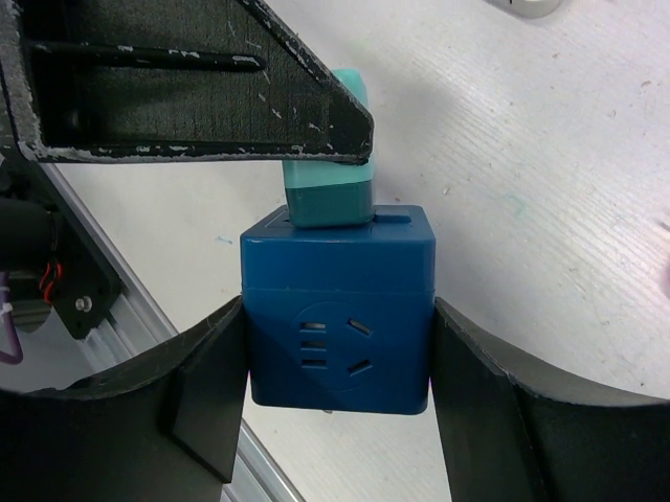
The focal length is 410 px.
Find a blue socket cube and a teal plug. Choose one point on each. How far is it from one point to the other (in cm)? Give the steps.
Blue socket cube: at (338, 298), depth ≈ 12.1 cm
Teal plug: at (329, 194), depth ≈ 12.4 cm
Offset in the image plane ≈ 3.1 cm
Depth offset = 12.4 − 12.1 = 0.3 cm
Total distance = √(offset in the image plane² + depth offset²) = √(3.1² + 0.3²) = 3.1 cm
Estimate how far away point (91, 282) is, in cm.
34.1
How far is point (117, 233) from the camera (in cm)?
34.8
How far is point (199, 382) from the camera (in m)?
0.09
